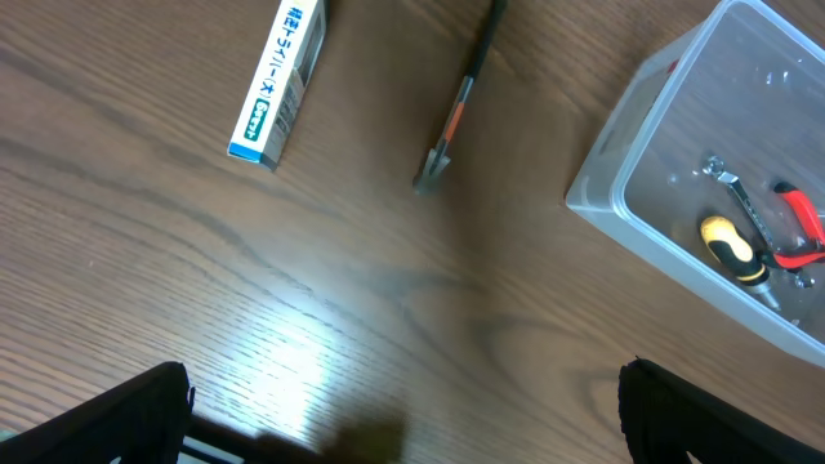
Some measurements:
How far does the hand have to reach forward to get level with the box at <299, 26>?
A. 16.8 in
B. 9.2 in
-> B
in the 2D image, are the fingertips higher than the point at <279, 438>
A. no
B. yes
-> B
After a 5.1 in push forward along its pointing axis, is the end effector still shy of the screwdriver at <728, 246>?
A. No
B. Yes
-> B
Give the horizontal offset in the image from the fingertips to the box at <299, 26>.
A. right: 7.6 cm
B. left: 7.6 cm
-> B
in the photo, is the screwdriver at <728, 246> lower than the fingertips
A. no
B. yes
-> A
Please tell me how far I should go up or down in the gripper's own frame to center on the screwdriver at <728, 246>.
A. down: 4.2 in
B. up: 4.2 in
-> A
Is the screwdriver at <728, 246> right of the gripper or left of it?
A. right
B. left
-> A
